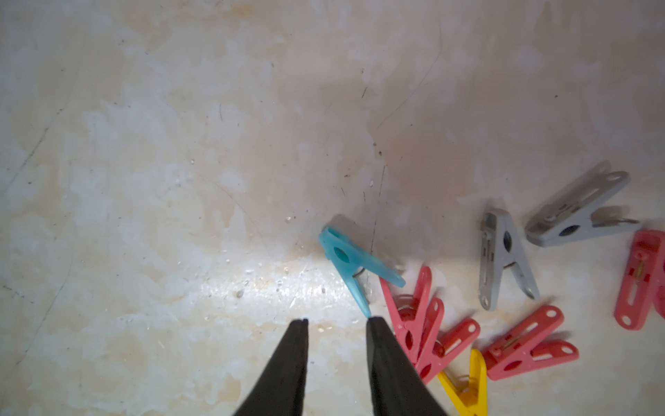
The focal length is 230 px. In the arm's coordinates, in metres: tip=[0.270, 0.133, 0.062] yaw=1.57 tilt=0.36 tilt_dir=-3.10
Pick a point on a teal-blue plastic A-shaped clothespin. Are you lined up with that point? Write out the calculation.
Teal-blue plastic A-shaped clothespin: at (347, 256)
Spot straight below the gripper: (344, 288)
Offset right in the picture ≈ 0.002 m
Offset up in the picture ≈ 0.020 m
Picture right, in the arm's axes = (cos(yaw), sin(yaw)) = (cos(1.57), sin(1.57)) = (0.001, 1.000)
Picture up, in the arm's axes = (-sin(yaw), cos(yaw)) = (-1.000, 0.001)
Move = offset right × picture right + offset up × picture up = 0.002 × (0.001, 1.000) + 0.020 × (-1.000, 0.001) = (-0.020, 0.002) m
Target = tip + move = (0.270, 0.133) + (-0.020, 0.002) = (0.250, 0.135) m
Distance to move = √((-0.020)² + 0.002²) = 0.02010 m
Lined up (within 0.02 m)? 0.02010 ≥ 0.02, so no
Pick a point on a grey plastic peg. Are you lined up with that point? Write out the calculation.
Grey plastic peg: at (564, 223)
Spot straight below the gripper: (344, 288)
Offset right in the picture ≈ 0.124 m
Offset up in the picture ≈ 0.039 m
Picture right, in the arm's axes = (cos(yaw), sin(yaw)) = (cos(1.57), sin(1.57)) = (0.001, 1.000)
Picture up, in the arm's axes = (-sin(yaw), cos(yaw)) = (-1.000, 0.001)
Move = offset right × picture right + offset up × picture up = 0.124 × (0.001, 1.000) + 0.039 × (-1.000, 0.001) = (-0.039, 0.124) m
Target = tip + move = (0.270, 0.133) + (-0.039, 0.124) = (0.231, 0.257) m
Distance to move = √((-0.039)² + 0.124²) = 0.130 m
Lined up (within 0.02 m)? 0.130 ≥ 0.02, so no
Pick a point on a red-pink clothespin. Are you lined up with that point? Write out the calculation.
Red-pink clothespin: at (518, 354)
Spot straight below the gripper: (344, 288)
Offset right in the picture ≈ 0.106 m
Offset up in the picture ≈ -0.037 m
Picture right, in the arm's axes = (cos(yaw), sin(yaw)) = (cos(1.57), sin(1.57)) = (0.001, 1.000)
Picture up, in the arm's axes = (-sin(yaw), cos(yaw)) = (-1.000, 0.001)
Move = offset right × picture right + offset up × picture up = 0.106 × (0.001, 1.000) + (-0.037) × (-1.000, 0.001) = (0.037, 0.106) m
Target = tip + move = (0.270, 0.133) + (0.037, 0.106) = (0.307, 0.239) m
Distance to move = √(0.037² + 0.106²) = 0.112 m
Lined up (within 0.02 m)? 0.112 ≥ 0.02, so no
